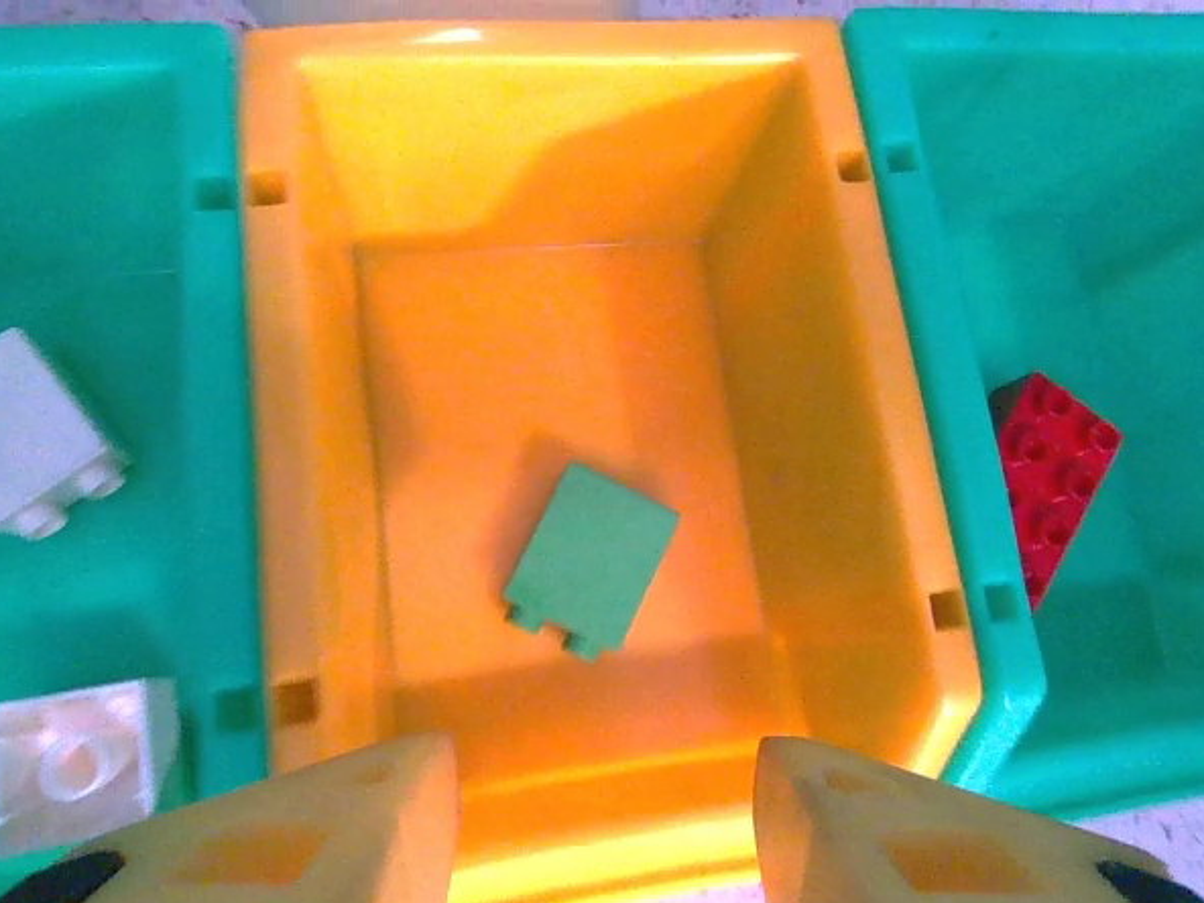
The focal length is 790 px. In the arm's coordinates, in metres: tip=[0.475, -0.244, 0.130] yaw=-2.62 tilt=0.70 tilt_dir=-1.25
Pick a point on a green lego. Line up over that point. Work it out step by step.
Green lego: pixel (590, 560)
Going straight down, the gripper lands at: (531, 713)
Offset right in the picture ≈ 0.012 m
Offset up in the picture ≈ 0.038 m
Picture right, in the arm's axes = (cos(yaw), sin(yaw)) = (cos(-2.62), sin(-2.62)) = (-0.867, -0.498)
Picture up, in the arm's axes = (-sin(yaw), cos(yaw)) = (0.498, -0.867)
Move = offset right × picture right + offset up × picture up = 0.012 × (-0.867, -0.498) + 0.038 × (0.498, -0.867) = (0.009, -0.039) m
New position = tip + move = (0.475, -0.244) + (0.009, -0.039) = (0.484, -0.283) m
Length of the move = √(0.009² + (-0.039)²) = 0.040 m
Lined up already (within 0.02 m)? 0.040 ≥ 0.02, so no
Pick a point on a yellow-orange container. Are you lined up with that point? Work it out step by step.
Yellow-orange container: pixel (281, 428)
Going straight down, the gripper lands at: (531, 713)
Offset right in the picture ≈ -0.048 m
Offset up in the picture ≈ 0.051 m
Picture right, in the arm's axes = (cos(yaw), sin(yaw)) = (cos(-2.62), sin(-2.62)) = (-0.867, -0.498)
Picture up, in the arm's axes = (-sin(yaw), cos(yaw)) = (0.498, -0.867)
Move = offset right × picture right + offset up × picture up = -0.048 × (-0.867, -0.498) + 0.051 × (0.498, -0.867) = (0.067, -0.020) m
New position = tip + move = (0.475, -0.244) + (0.067, -0.020) = (0.542, -0.264) m
Length of the move = √(0.067² + (-0.020)²) = 0.070 m
Lined up (within 0.02 m)? 0.070 ≥ 0.02, so no
